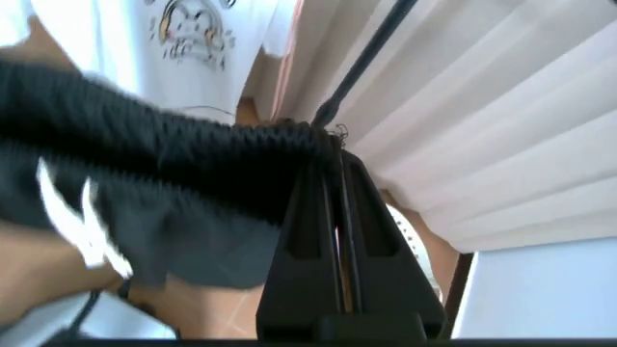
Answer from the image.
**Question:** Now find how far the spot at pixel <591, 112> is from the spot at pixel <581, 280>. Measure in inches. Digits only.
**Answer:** 23.9

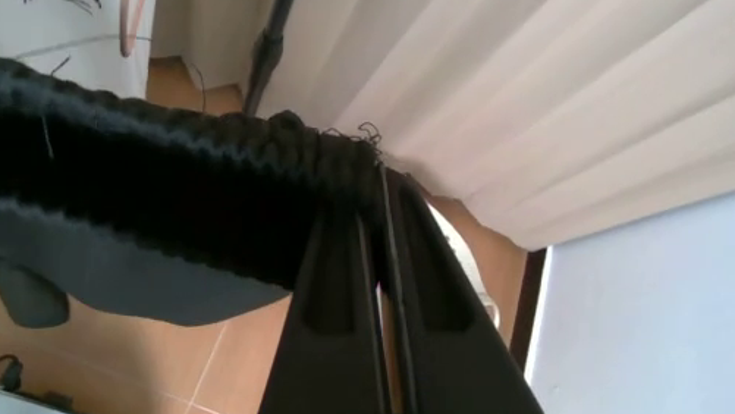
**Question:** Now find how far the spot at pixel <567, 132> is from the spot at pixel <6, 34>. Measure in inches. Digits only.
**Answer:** 41.4

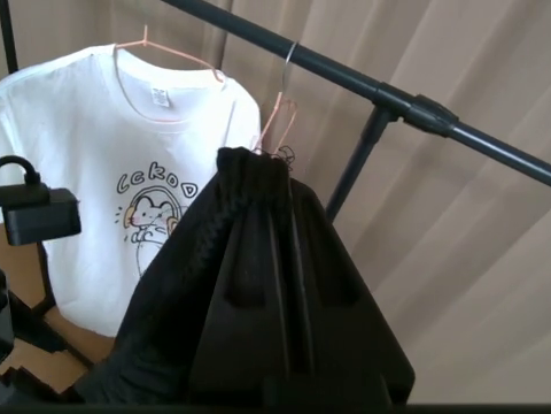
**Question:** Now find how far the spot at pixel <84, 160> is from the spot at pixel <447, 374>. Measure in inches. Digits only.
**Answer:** 44.3

